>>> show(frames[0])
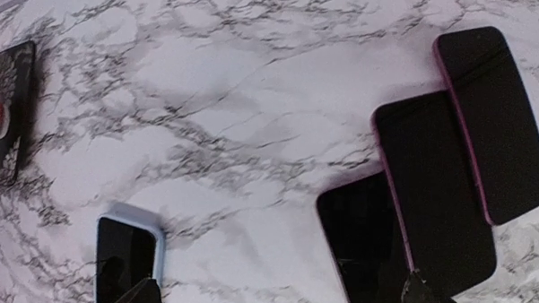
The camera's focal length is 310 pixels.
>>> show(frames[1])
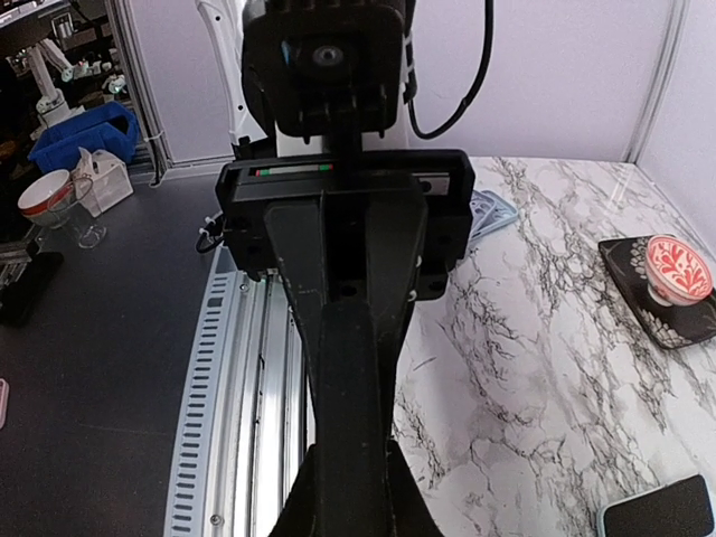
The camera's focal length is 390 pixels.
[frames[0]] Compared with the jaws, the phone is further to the right in the image.
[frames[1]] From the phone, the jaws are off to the left as seen in the photo.
